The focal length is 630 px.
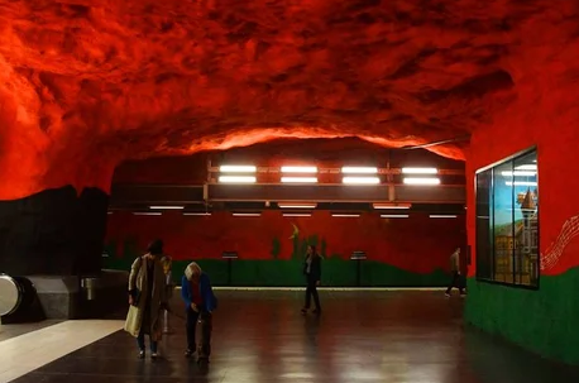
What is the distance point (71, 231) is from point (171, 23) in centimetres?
694

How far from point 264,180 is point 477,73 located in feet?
35.5

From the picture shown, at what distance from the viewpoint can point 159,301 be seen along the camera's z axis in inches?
362

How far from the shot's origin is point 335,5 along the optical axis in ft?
29.3

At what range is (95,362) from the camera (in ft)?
29.0

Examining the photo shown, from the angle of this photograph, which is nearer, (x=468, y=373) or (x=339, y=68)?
(x=468, y=373)

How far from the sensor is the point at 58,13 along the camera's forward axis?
9.83m

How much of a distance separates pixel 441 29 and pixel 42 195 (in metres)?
9.83

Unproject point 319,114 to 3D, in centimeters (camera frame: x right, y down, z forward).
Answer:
(71, -183, 1481)

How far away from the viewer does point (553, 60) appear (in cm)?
907

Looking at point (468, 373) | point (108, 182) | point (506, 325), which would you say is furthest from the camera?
point (108, 182)

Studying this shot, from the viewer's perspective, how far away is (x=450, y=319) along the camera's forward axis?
1484 cm

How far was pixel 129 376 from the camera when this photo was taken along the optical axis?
7.89 meters

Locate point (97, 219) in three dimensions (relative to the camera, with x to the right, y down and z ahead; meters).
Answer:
(-4.94, 0.72, 16.36)

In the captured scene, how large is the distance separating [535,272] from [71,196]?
10579 millimetres

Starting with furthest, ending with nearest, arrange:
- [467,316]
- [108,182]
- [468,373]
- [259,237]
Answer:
[259,237]
[108,182]
[467,316]
[468,373]

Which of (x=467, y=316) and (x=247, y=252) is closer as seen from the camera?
(x=467, y=316)

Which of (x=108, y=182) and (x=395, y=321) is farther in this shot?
(x=108, y=182)

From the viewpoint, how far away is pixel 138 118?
566 inches

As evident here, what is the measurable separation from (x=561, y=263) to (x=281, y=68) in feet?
19.4

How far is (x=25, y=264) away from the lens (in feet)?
47.0

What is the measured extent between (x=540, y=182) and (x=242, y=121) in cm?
813

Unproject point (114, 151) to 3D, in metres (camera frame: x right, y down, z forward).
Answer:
(-4.63, -1.07, 16.74)
